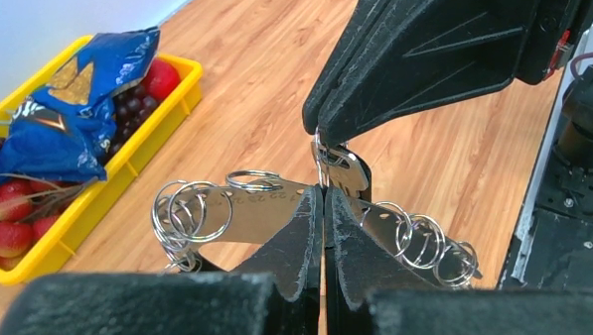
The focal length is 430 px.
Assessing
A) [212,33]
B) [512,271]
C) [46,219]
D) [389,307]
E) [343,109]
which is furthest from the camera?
[212,33]

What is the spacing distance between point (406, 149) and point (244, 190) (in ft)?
1.535

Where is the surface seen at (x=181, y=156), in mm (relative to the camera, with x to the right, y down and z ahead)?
(-164, -17, 631)

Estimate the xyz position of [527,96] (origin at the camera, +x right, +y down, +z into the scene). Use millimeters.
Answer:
(349, -107, 618)

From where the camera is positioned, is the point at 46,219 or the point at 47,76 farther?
the point at 47,76

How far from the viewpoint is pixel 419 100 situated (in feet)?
0.503

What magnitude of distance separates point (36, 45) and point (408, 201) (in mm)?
612

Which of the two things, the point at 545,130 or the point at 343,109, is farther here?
the point at 545,130

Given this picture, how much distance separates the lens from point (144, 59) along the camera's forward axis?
57.5 centimetres

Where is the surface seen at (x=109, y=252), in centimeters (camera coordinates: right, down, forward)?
(-22.9, 10.4, 55.1)

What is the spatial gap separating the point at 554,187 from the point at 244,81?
483 mm

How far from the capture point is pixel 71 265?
1.793 feet

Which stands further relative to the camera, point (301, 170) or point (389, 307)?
point (301, 170)

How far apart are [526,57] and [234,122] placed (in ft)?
1.773

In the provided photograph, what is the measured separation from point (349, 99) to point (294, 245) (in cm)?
5.7

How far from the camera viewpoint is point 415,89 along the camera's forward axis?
0.495 feet

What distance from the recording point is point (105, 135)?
560 mm

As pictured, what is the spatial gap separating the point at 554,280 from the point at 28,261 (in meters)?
0.570

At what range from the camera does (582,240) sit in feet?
1.554

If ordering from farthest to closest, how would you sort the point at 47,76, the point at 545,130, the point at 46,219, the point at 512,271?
the point at 47,76, the point at 545,130, the point at 46,219, the point at 512,271

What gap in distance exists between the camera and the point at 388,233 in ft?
0.532

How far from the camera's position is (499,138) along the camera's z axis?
0.580 meters

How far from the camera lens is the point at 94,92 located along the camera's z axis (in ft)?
1.886
